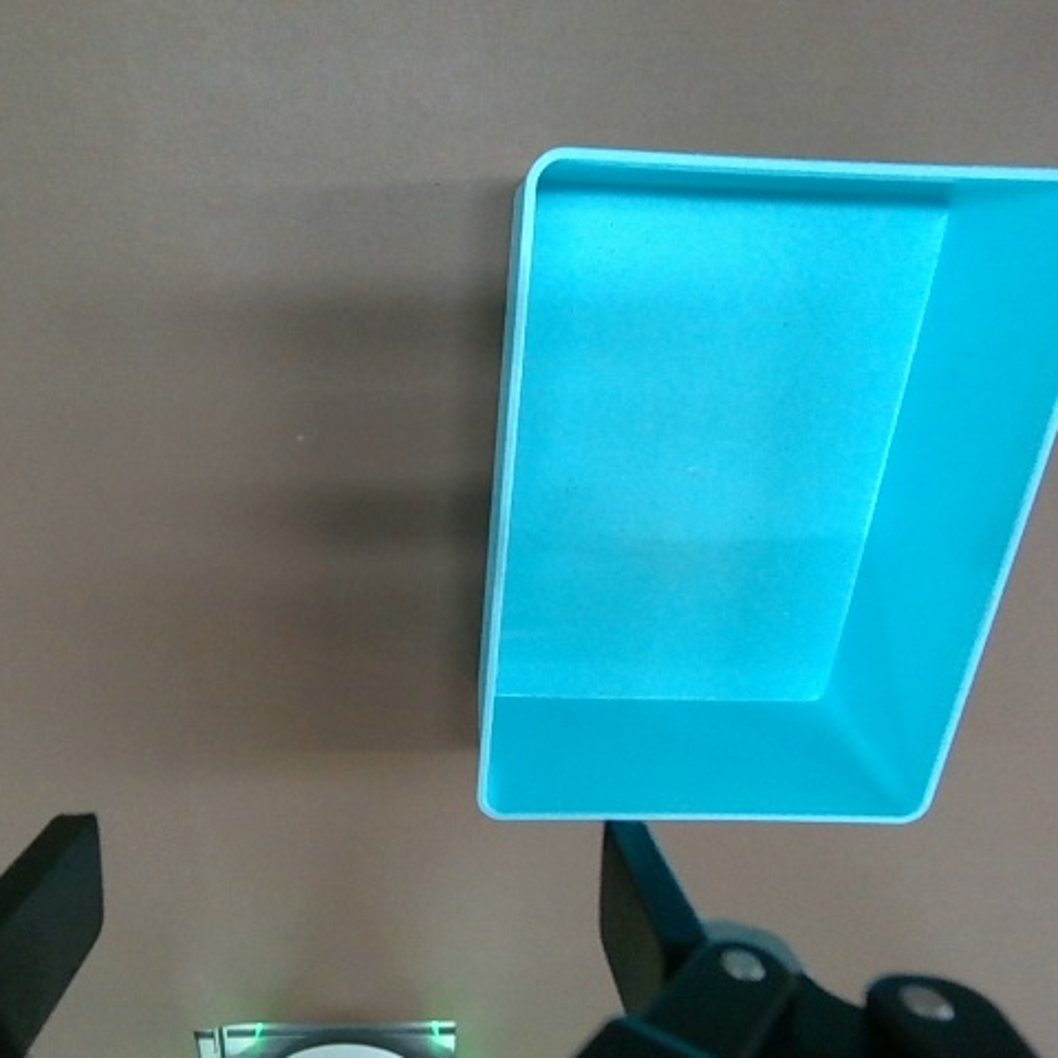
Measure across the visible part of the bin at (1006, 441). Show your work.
Physical size ≈ 24.4 cm
Edges: (493, 481), (1033, 505)
Size in pixels = √((1033 - 493)² + (505 - 481)²) = 541 px
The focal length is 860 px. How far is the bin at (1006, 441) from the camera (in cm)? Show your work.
Depth = focal length · physical size / size in pixels = 860 · 24.4 / 541 = 38.8 cm
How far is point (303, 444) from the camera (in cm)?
46.7
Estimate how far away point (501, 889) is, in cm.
59.4
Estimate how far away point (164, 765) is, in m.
0.546
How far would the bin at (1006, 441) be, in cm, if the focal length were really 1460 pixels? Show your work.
Depth = focal length · physical size / size in pixels = 1460 · 24.4 / 541 = 65.8 cm
